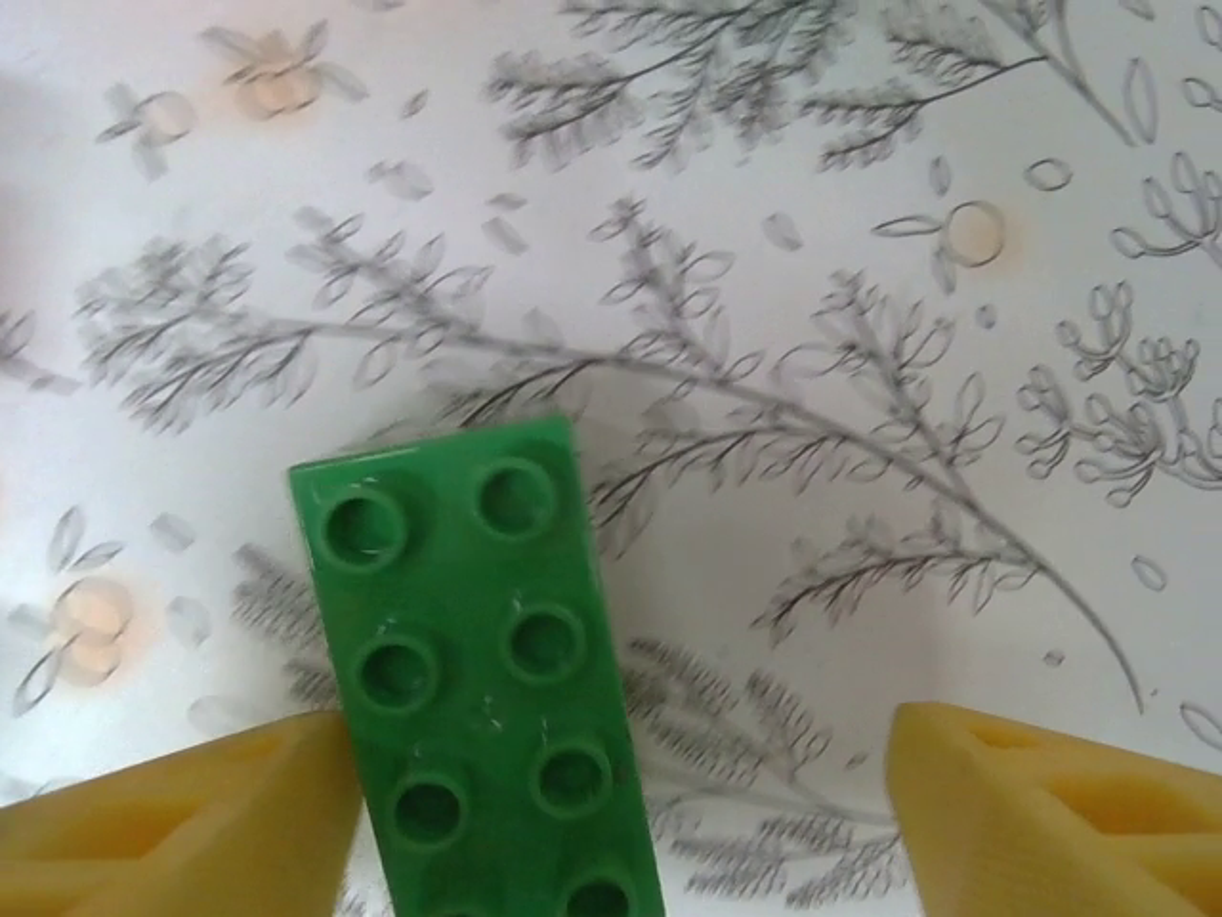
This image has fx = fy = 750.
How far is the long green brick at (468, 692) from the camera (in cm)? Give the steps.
Actual size: about 3.1 cm
Edge pixels: (345, 717), (617, 662)
Apparent size = sqrt((617 - 345)^2 + (717 - 662)^2) = 278 px
Distance from the camera = focal length * actual size / apparent size = 750 * 3.1 / 278 = 8.4 cm
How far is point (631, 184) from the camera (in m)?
0.099
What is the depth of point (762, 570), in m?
0.106
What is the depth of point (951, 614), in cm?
11.0
